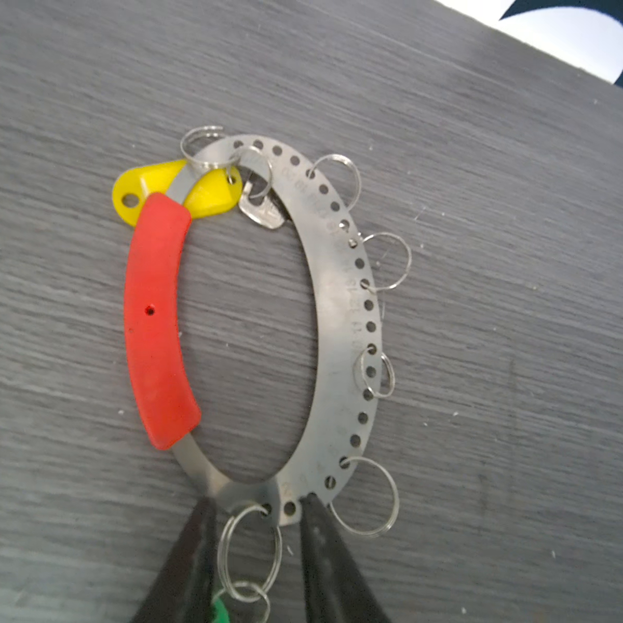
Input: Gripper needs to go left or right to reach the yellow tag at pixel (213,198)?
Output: left
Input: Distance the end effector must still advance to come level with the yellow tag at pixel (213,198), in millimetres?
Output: 80
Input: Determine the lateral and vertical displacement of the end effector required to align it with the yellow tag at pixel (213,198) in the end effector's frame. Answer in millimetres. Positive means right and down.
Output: [-17, -64]
